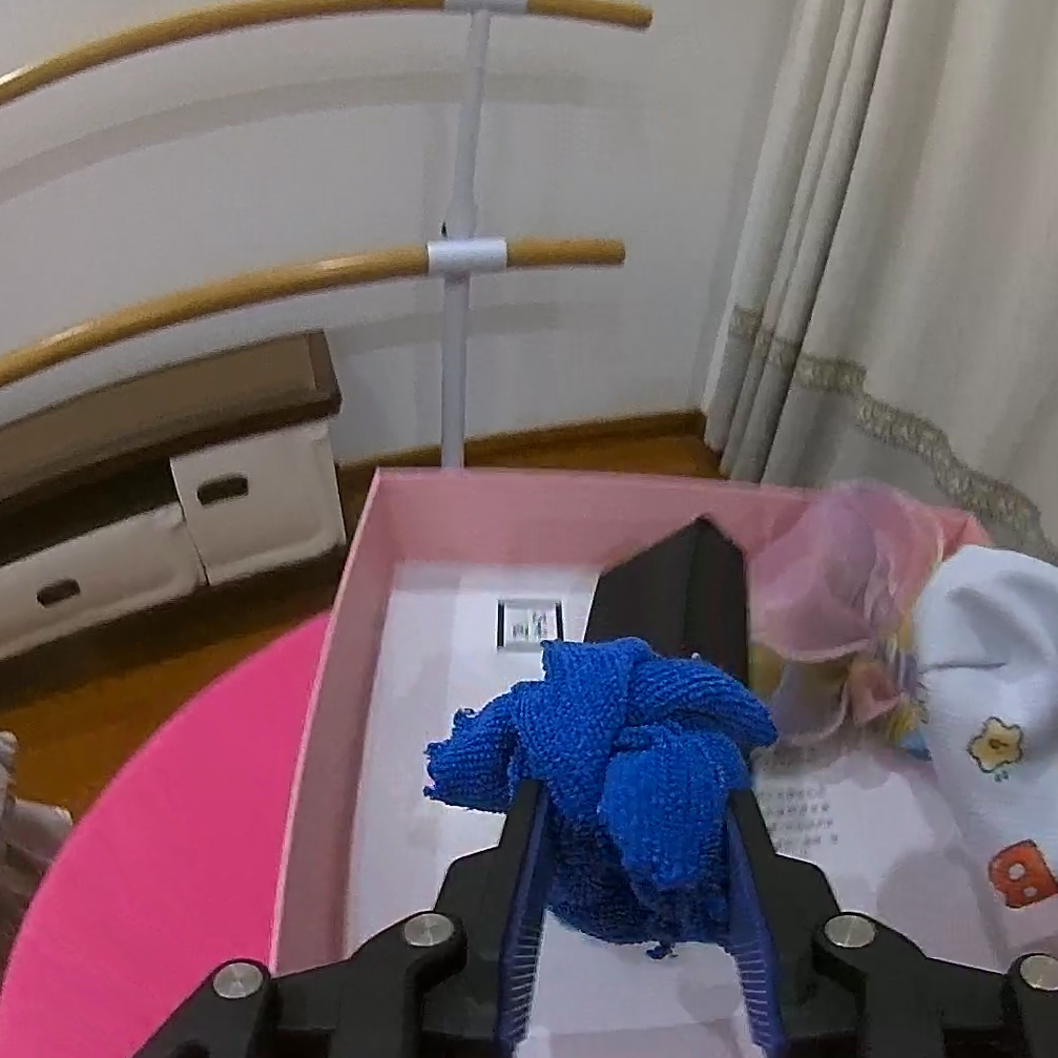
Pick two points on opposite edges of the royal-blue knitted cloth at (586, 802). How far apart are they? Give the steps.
Actual span: about 5.9 cm
Edge pixels: (559, 917), (626, 639)
Apparent span = sqrt((626 - 559)^2 + (917 - 639)^2) = 286 px
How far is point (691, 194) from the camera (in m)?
1.305
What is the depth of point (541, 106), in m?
1.033
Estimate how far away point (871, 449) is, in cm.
136.5
